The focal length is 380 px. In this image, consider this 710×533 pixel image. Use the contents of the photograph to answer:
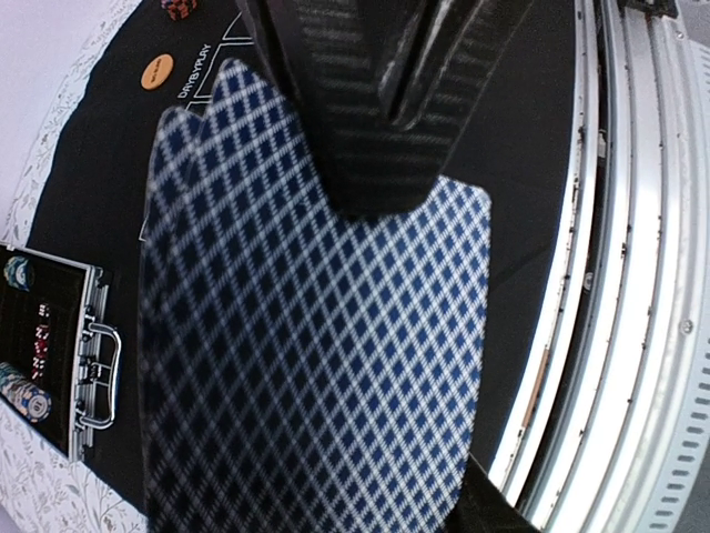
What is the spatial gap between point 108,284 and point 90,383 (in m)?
0.101

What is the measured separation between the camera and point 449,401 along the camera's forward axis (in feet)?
0.212

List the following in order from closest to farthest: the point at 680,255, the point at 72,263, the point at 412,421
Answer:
1. the point at 412,421
2. the point at 680,255
3. the point at 72,263

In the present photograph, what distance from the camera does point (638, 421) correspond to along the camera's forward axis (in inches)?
7.58

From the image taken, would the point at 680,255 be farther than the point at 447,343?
Yes

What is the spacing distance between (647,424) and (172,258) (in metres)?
0.292

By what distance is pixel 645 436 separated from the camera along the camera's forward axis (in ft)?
0.618

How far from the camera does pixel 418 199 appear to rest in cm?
6.5

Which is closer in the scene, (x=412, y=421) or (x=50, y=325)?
(x=412, y=421)

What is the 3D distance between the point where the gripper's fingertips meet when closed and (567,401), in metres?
0.195

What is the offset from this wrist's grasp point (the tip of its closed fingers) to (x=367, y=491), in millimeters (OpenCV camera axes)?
(2, -14, -38)

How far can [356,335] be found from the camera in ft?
0.193

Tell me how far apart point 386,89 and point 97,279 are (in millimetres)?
354

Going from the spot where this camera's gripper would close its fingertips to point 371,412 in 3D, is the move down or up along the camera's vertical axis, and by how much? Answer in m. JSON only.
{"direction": "up", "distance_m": 0.027}

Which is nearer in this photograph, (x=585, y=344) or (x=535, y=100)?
(x=585, y=344)

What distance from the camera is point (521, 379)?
22.0 centimetres

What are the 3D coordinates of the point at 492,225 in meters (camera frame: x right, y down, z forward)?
(0.095, -0.024, 0.244)

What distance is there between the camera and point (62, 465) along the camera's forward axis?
0.312m

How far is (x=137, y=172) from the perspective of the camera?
34.2 centimetres

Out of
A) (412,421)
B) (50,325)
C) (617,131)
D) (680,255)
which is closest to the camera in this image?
(412,421)

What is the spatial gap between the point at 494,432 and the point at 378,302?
0.686 ft

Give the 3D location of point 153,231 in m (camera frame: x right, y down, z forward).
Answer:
(-0.026, -0.004, 0.045)

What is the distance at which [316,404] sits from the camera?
54mm

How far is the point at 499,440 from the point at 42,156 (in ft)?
2.158

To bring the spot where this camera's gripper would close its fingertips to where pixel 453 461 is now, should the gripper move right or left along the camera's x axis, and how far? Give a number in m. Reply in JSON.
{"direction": "right", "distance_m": 0.019}

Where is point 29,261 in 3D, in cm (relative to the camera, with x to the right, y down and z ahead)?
(-38.9, 0.0, 34.1)

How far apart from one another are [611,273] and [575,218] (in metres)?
0.047
